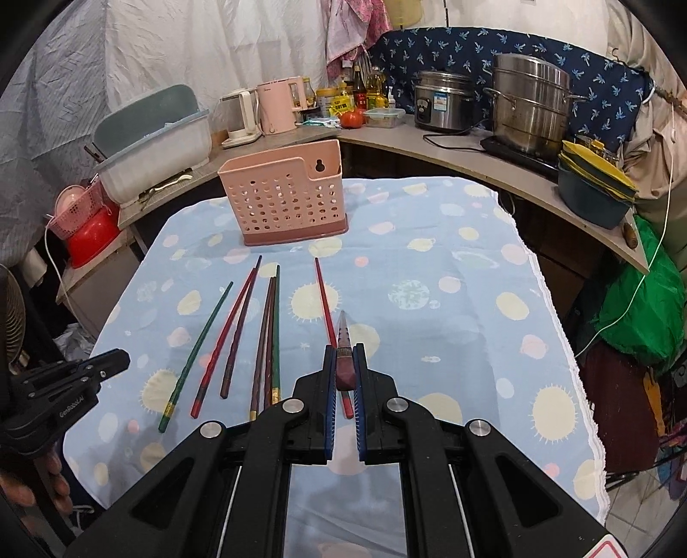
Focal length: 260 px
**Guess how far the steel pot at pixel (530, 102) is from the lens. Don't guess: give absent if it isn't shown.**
0.476 metres.

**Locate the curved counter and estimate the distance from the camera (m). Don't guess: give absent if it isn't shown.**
(458, 159), 0.654 metres

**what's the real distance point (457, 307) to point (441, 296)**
0.026 metres.

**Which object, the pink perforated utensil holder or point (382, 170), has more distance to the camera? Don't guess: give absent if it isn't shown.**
Point (382, 170).

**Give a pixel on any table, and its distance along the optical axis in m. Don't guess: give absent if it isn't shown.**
(450, 257), 0.368 metres

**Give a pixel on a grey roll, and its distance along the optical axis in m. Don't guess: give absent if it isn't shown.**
absent

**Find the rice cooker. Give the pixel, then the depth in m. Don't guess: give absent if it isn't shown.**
(442, 101), 0.775 metres

